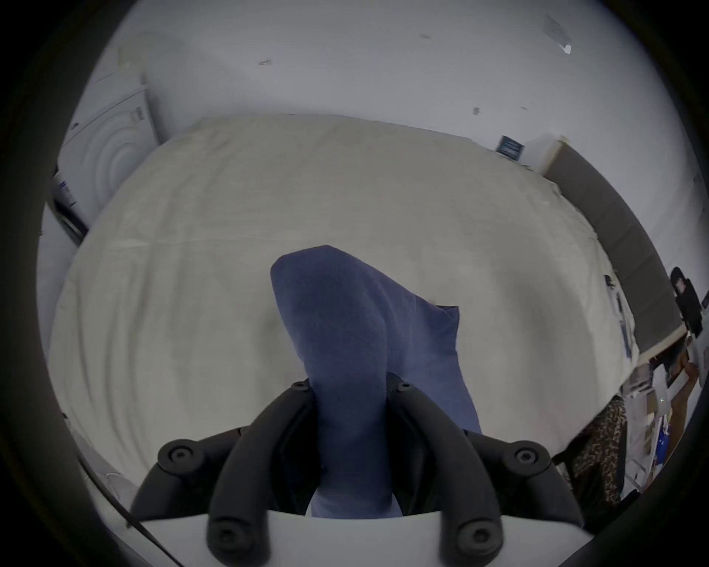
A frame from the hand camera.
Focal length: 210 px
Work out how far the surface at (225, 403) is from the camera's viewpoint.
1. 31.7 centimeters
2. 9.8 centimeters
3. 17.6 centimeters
3. 17.6 centimeters
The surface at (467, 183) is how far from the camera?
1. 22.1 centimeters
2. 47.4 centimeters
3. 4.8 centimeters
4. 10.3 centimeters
2. 47.4 centimeters
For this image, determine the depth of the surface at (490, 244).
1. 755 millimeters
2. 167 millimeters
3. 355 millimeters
3. 355 millimeters
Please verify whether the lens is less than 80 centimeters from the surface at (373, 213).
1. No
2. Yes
2. Yes
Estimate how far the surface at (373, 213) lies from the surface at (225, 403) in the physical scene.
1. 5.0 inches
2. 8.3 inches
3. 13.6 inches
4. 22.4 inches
3. 13.6 inches
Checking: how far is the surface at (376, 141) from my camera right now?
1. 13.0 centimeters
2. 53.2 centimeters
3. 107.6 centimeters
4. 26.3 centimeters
2. 53.2 centimeters
